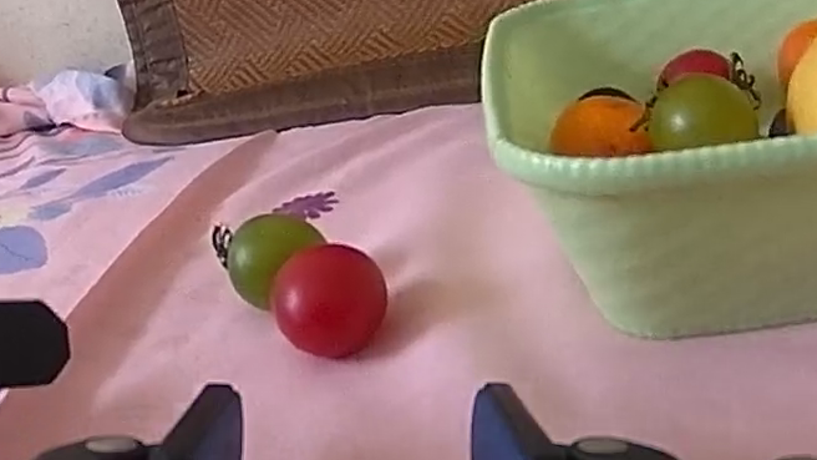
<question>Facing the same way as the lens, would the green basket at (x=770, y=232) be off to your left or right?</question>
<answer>right</answer>
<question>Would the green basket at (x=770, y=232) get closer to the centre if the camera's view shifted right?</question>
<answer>yes</answer>
